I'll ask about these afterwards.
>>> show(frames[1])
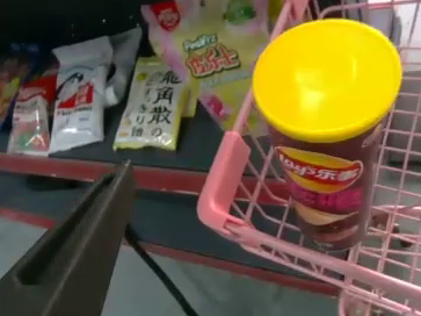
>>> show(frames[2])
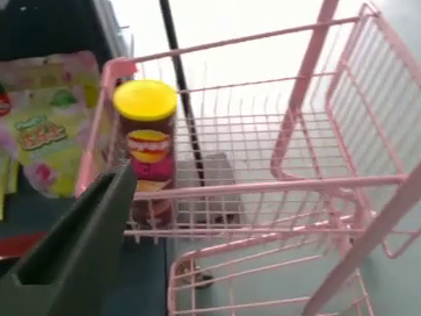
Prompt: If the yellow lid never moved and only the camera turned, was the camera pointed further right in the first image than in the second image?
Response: no

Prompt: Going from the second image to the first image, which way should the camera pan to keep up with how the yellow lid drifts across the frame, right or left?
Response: right

